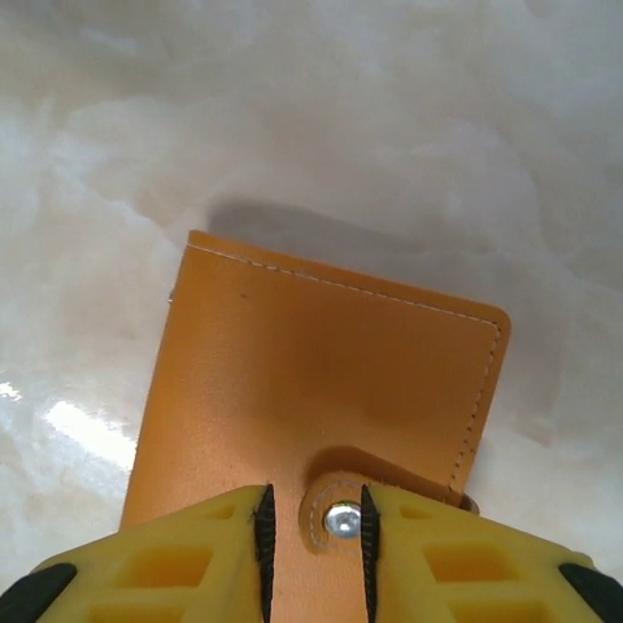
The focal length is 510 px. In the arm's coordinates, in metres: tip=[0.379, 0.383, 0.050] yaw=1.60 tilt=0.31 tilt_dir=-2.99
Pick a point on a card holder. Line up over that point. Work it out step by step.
Card holder: at (313, 379)
Spot straight below the gripper: (321, 469)
Error right in the image ≈ -0.001 m
Error up in the image ≈ 0.019 m
Image right, in the arm's axes = (cos(yaw), sin(yaw)) = (cos(1.60), sin(1.60)) = (-0.029, 1.000)
Image up, in the arm's axes = (-sin(yaw), cos(yaw)) = (-1.000, -0.029)
Move = error right · image right + error up · image up = -0.001 · (-0.029, 1.000) + 0.019 · (-1.000, -0.029) = (-0.019, -0.002) m
Goal = tip + move = (0.379, 0.383) + (-0.019, -0.002) = (0.360, 0.381) m
Distance to move = √((-0.019)² + (-0.002)²) = 0.019 m
Lined up already (within 0.02 m)? 0.019 < 0.02, so yes
